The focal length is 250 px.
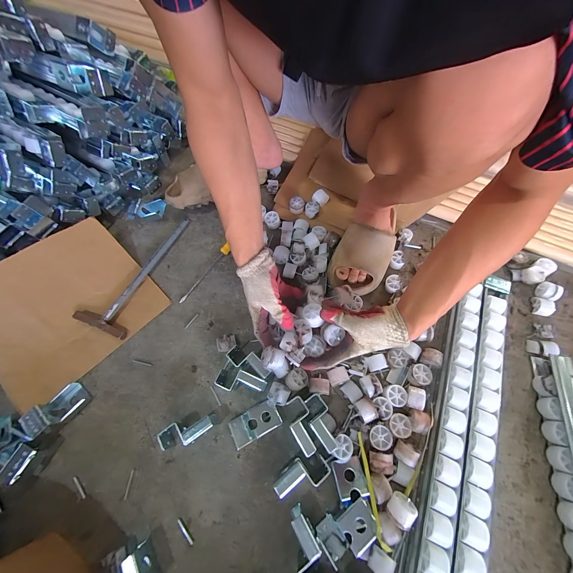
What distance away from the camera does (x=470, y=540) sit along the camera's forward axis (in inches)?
12.91

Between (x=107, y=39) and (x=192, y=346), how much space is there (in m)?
0.736

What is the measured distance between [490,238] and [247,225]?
0.319 metres

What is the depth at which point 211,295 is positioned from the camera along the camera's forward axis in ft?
1.731

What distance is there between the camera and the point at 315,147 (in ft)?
2.165

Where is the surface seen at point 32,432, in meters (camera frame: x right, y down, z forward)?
(-0.401, 0.230, 0.391)

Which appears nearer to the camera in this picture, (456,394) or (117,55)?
(456,394)

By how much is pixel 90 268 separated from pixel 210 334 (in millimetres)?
286

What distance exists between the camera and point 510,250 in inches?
11.60

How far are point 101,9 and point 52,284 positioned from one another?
56.27 inches

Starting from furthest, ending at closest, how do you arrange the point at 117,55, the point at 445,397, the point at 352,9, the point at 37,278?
the point at 117,55
the point at 37,278
the point at 445,397
the point at 352,9

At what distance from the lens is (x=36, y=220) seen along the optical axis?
477mm

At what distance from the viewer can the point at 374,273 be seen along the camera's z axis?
491 millimetres

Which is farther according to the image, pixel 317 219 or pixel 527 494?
pixel 317 219

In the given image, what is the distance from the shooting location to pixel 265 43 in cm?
38.8

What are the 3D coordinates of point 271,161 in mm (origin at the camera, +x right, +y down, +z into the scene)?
(-38, -309, 614)

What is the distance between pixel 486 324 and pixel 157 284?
658 mm

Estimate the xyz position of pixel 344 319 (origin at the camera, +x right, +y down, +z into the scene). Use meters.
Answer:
(0.089, 0.050, 0.381)

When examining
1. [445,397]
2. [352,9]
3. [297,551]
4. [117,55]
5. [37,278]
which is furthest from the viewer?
[117,55]

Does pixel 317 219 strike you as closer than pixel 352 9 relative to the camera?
No

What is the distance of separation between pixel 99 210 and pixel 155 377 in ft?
1.313

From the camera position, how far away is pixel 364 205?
50.9 centimetres

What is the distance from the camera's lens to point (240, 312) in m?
0.509
